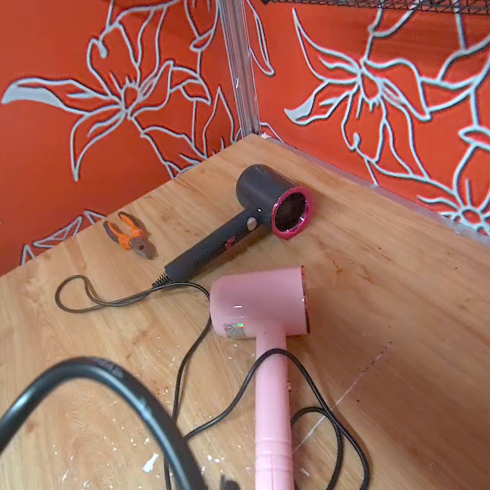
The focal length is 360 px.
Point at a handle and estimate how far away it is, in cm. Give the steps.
Pixel: (185, 266)
Edges: (169, 278), (254, 215)
Size in pixels = sqrt((254 - 169)**2 + (278 - 215)**2) = 106 px
Actual size ~ 15.5 cm
Distance from the camera = focal length * actual size / size in pixels = 360 * 15.5 / 106 = 52.6 cm
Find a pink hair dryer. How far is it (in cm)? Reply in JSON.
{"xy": [257, 302], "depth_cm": 41.0}
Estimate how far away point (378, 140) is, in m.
0.57
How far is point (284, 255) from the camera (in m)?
0.54
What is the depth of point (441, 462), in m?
0.32
